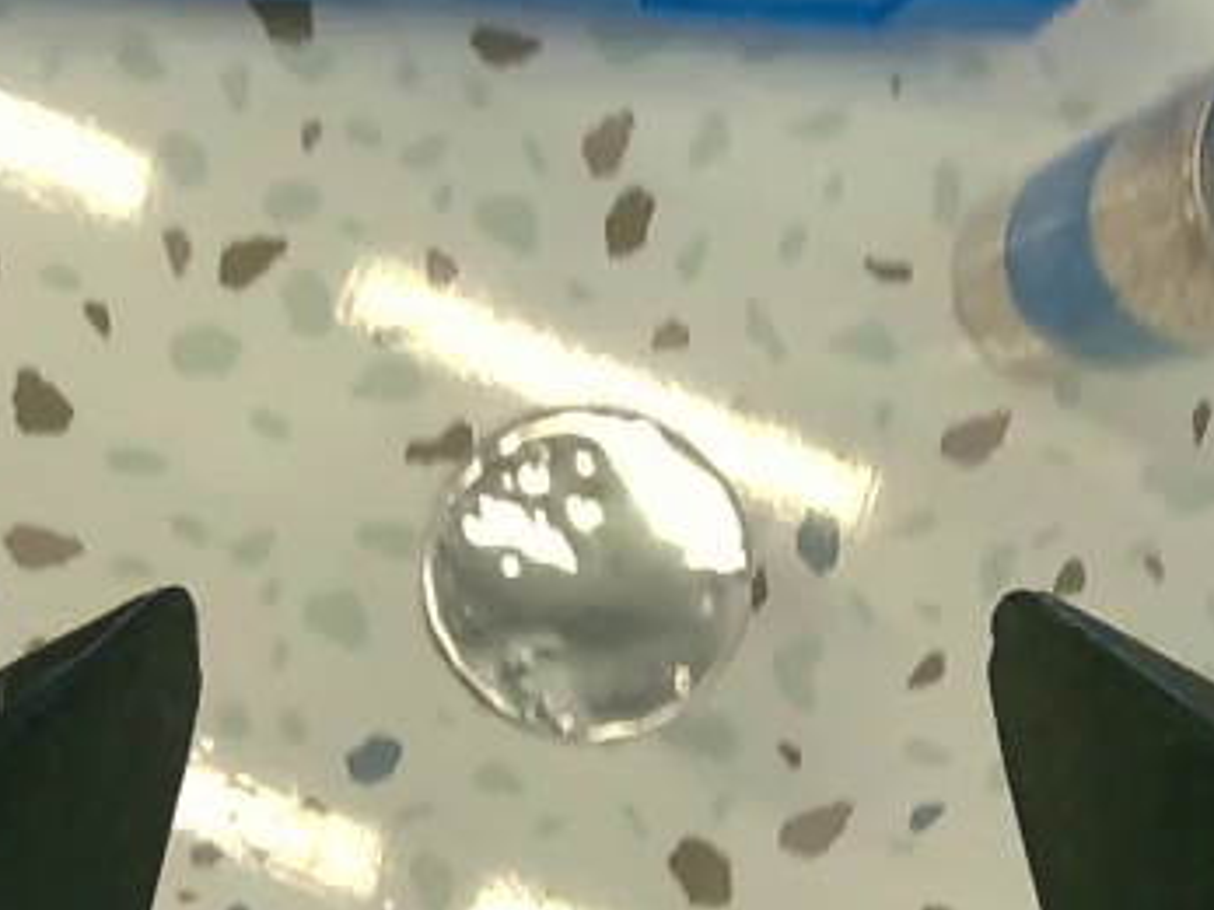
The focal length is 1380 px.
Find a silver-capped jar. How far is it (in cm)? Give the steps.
Position in the image: (586, 575)
Opposite edges: (476, 695), (692, 448)
Apparent size = sqrt((692 - 476)**2 + (695 - 448)**2) = 328 px
Real size ~ 5.6 cm
Distance = focal length * real size / apparent size = 1380 * 5.6 / 328 = 23.6 cm
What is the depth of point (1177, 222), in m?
0.267
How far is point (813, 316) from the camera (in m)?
0.391
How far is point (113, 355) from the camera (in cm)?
37.6
